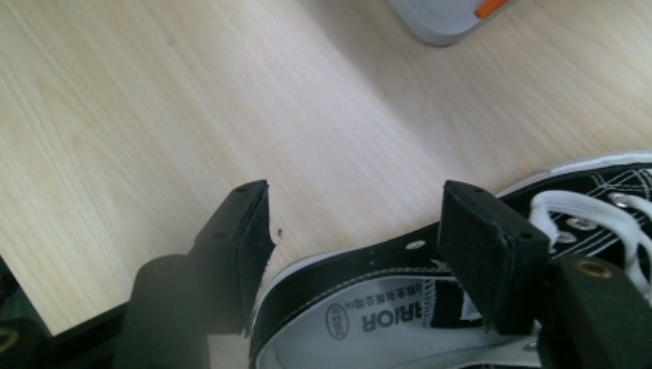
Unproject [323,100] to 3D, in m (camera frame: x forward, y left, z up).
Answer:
(0.205, 0.001, 0.052)

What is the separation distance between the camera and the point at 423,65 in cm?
20.9

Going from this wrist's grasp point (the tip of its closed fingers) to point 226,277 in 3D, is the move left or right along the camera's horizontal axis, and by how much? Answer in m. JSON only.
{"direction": "left", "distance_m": 0.030}

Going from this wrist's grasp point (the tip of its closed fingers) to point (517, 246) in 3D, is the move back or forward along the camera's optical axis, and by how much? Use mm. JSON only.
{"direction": "back", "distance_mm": 43}

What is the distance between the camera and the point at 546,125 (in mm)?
207

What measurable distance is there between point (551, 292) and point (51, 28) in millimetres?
283

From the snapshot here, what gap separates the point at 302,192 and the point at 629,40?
9.15 inches

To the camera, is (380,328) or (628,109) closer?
(380,328)

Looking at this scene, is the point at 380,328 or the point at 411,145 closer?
the point at 380,328

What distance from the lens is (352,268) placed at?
141 mm

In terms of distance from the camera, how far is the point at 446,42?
8.13 inches

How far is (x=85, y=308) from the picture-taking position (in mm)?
187

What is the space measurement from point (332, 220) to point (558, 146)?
0.148 metres

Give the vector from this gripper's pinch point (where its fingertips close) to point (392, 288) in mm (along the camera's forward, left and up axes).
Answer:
(52, -25, -42)

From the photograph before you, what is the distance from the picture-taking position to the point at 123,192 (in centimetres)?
19.5

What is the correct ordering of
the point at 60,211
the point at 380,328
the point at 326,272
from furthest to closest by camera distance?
the point at 60,211 → the point at 380,328 → the point at 326,272

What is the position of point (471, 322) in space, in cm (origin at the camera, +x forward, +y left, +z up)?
(15.1, -6.7, -6.2)

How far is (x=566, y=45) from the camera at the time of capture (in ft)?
0.699

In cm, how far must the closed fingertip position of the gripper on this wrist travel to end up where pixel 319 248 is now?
8.8

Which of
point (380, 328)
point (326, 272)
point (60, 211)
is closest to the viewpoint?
point (326, 272)

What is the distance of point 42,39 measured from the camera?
0.205 m

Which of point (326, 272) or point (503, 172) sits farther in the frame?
point (503, 172)

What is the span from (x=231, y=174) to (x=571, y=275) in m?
0.171

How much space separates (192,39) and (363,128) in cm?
12.0

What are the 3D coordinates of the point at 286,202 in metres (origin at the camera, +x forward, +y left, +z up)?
(0.197, 0.022, -0.010)

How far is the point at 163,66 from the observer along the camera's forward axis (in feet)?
0.672

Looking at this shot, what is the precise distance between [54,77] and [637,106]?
0.363m
